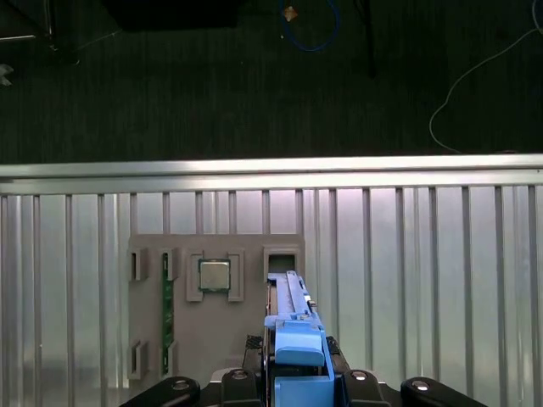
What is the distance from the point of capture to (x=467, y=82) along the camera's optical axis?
1.22 meters

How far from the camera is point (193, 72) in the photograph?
1216mm

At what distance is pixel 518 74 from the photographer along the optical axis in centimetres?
122.2

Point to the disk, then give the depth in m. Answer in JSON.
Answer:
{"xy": [288, 309], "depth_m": 0.176}

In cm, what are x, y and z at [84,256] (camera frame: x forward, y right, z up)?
(39.9, -22.4, -5.9)

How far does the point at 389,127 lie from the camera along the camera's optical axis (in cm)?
121.5

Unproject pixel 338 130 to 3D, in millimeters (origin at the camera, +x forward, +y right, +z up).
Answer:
(1214, 244, 279)

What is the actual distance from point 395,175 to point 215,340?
11.31 inches

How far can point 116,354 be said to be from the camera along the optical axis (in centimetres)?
39.8

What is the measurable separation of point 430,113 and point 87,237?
3.958ft

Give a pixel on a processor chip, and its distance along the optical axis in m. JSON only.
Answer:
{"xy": [214, 275], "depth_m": 0.378}

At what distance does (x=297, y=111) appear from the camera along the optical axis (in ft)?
3.98

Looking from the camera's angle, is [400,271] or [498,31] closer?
[400,271]

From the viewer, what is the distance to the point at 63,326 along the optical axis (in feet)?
1.31

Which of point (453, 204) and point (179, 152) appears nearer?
point (453, 204)

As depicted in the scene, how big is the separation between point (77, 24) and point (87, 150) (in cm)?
46.8

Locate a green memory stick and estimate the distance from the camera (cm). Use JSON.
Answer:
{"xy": [168, 300], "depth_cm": 37.7}

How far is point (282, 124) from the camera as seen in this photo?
121.4 cm

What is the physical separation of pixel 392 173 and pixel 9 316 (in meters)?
0.49

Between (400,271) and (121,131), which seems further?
(121,131)
